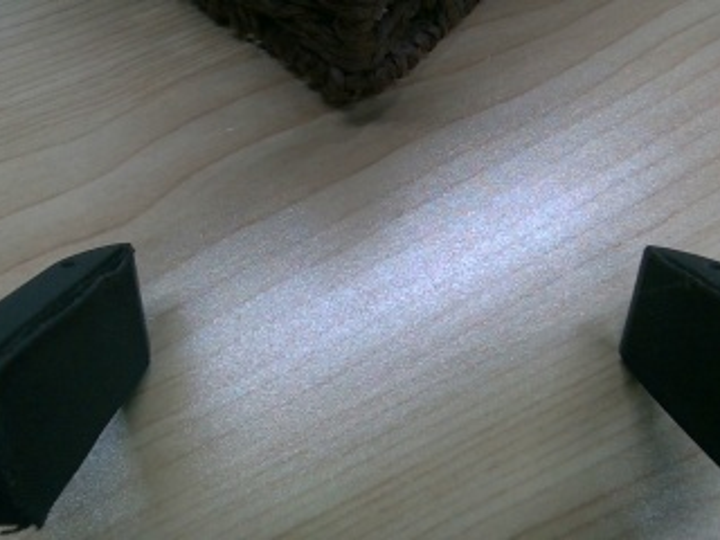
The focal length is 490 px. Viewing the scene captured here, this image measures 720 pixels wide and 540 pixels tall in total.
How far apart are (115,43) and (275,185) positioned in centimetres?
6.2

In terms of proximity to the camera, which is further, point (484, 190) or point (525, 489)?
point (484, 190)

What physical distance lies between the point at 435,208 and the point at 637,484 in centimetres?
6.6

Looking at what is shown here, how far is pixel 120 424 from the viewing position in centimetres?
9.0

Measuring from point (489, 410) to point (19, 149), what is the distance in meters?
0.120

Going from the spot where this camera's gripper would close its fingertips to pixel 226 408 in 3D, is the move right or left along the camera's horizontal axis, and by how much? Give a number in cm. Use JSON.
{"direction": "left", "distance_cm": 3.4}

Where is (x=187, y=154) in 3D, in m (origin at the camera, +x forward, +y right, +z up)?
(0.114, -0.040, 0.027)

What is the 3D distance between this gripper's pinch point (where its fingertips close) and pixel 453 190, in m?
0.024

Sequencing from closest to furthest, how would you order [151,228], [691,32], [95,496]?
[95,496] → [151,228] → [691,32]

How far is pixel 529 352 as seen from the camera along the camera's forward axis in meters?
0.098

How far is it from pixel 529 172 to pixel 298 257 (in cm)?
5.8

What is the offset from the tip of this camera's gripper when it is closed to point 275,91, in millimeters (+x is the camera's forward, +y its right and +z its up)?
(10, -30, 47)

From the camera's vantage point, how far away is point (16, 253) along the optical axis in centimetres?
10.3

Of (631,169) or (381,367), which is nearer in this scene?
(381,367)

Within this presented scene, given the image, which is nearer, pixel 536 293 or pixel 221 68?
pixel 536 293

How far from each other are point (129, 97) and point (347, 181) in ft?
0.195

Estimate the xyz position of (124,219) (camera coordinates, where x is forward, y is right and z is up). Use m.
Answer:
(0.107, -0.052, 0.011)

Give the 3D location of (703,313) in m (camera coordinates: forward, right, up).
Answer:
(0.070, 0.049, -0.006)

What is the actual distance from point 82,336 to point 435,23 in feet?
0.357

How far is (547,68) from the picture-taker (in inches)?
5.03

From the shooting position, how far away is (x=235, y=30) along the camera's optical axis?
0.425 feet

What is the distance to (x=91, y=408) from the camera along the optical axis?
0.232 feet

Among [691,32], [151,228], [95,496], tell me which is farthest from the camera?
[691,32]

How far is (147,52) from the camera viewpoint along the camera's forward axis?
0.126 m

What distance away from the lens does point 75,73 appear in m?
0.123

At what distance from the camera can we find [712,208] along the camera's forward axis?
113 millimetres

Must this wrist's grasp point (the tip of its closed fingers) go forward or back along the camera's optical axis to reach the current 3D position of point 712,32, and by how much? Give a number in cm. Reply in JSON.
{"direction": "forward", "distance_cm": 2.3}
